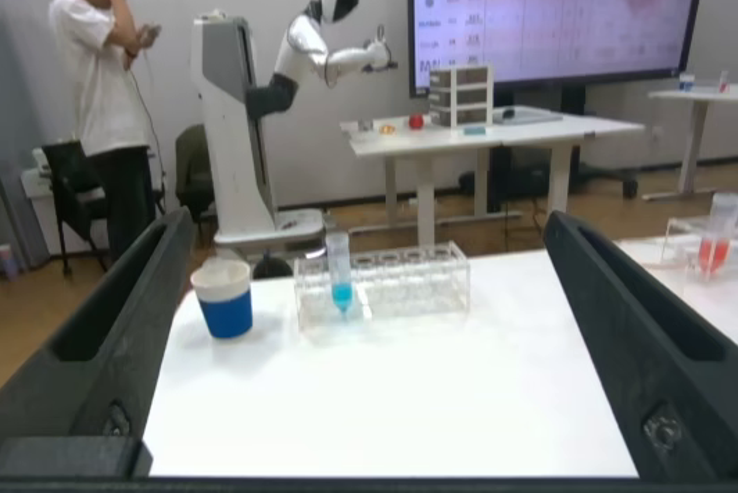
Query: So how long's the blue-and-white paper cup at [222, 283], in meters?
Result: 0.106 m
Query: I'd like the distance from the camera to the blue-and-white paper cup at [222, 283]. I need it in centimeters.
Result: 56.0 cm
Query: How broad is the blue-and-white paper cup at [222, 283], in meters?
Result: 0.064 m
